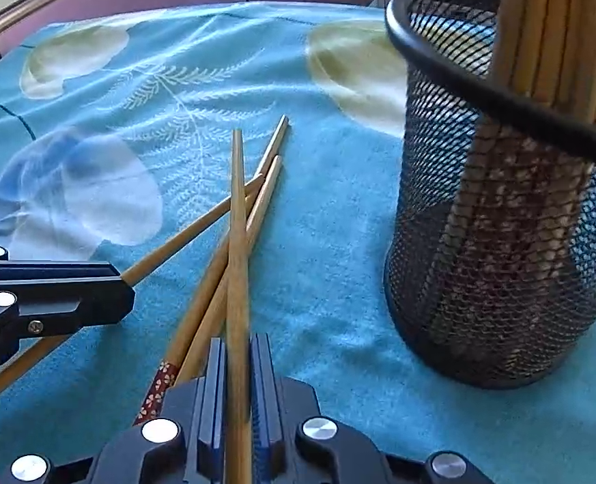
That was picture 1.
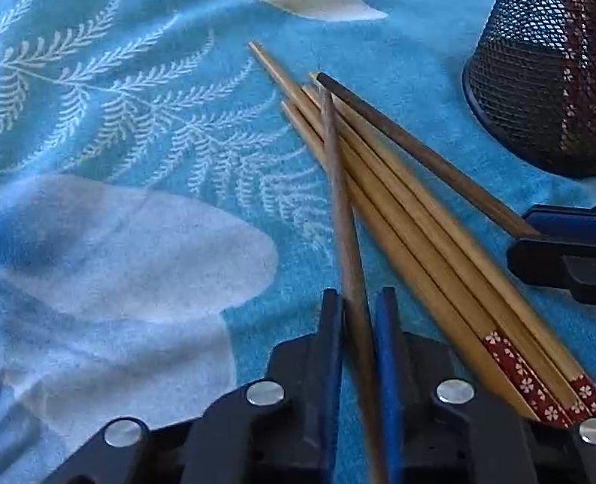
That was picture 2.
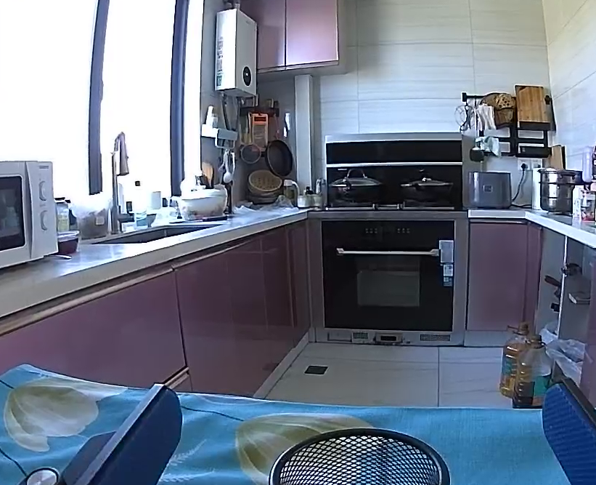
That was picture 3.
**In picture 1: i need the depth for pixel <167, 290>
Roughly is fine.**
Roughly 15 centimetres from the viewpoint.

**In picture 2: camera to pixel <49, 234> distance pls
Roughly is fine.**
About 13 centimetres from the camera.

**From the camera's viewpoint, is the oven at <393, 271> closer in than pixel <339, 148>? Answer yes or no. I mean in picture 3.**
Yes

